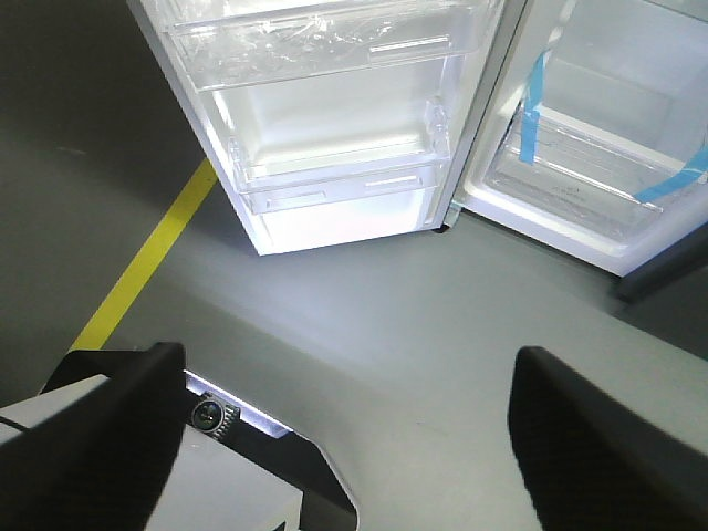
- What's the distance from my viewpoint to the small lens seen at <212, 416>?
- 87.3 cm
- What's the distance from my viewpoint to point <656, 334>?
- 109.2 cm
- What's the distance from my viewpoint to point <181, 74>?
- 52.0 cm
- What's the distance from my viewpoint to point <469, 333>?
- 108.4 cm
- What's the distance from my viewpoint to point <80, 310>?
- 113.3 cm
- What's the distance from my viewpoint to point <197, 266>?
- 116.2 cm
